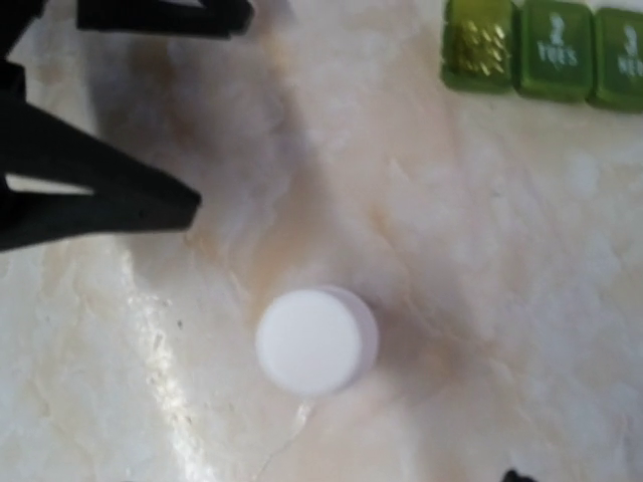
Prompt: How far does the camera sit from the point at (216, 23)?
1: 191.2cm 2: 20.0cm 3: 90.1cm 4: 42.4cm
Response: 2

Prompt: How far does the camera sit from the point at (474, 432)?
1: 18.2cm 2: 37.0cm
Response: 1

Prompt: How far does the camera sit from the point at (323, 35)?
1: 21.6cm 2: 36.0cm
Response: 1

